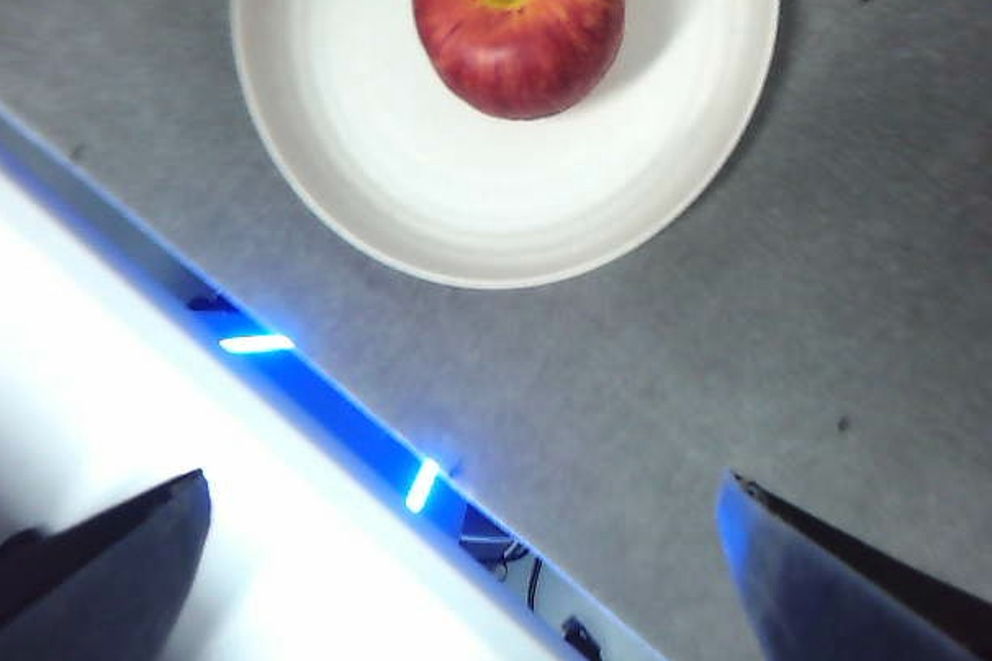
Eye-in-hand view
Fingertips to the plate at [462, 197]: how far? Measure in mm. Return JSON.
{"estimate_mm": 190}

Looking at the gripper, is the apple off to its left or its right? Return JSON.
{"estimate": "right"}

How far is it, along the gripper's heading, from the fingertips to the apple? Measure in mm. Return JSON.
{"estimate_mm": 135}

Is the apple higher or lower than the gripper's aim point in the wrist camera, and by what distance? Measure in mm. Return JSON. Use signs: + is down.
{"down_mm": -80}

